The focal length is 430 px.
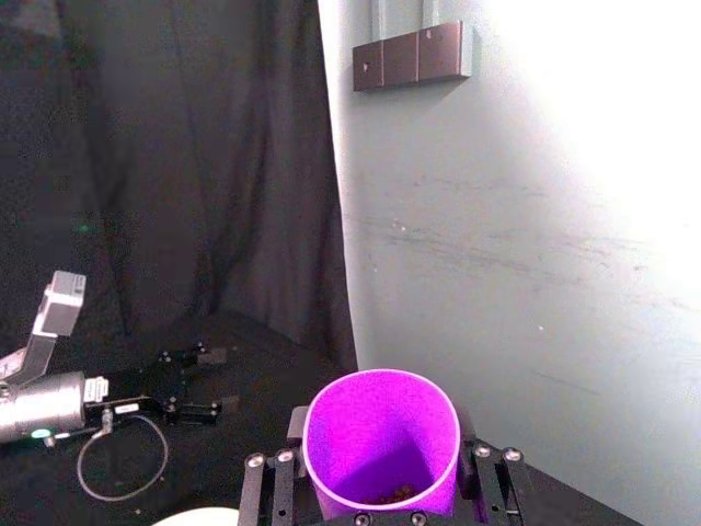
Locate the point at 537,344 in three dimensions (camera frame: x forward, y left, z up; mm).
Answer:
(762, -333, -144)

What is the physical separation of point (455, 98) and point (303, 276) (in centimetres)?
51.1

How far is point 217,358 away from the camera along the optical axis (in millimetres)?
526

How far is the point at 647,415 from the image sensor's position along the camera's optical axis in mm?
656

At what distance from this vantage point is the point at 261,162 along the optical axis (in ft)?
3.12

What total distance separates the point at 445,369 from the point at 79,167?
808mm

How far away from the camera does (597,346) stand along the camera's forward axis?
68.9 cm

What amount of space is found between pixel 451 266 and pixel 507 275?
4.63 inches

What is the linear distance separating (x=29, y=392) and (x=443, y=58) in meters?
0.76

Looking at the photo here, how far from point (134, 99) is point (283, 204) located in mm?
360

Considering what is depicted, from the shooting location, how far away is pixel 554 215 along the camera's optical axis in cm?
69.4

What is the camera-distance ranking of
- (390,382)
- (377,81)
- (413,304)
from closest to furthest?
(390,382) → (377,81) → (413,304)

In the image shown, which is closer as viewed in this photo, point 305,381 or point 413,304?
point 305,381

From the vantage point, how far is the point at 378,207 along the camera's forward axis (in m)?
0.97

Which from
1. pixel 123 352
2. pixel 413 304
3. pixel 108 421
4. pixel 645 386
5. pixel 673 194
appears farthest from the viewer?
pixel 413 304

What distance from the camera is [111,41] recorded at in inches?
28.93

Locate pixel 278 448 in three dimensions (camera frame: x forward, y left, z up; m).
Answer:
(0.534, 0.088, -0.230)

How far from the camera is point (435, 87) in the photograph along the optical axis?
80.9 cm

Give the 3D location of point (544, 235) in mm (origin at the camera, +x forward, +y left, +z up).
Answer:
(712, -324, 48)

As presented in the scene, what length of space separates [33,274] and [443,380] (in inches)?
32.17

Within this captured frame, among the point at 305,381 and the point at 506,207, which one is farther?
the point at 506,207

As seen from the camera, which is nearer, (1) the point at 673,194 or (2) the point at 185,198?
(1) the point at 673,194

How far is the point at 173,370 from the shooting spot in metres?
0.48
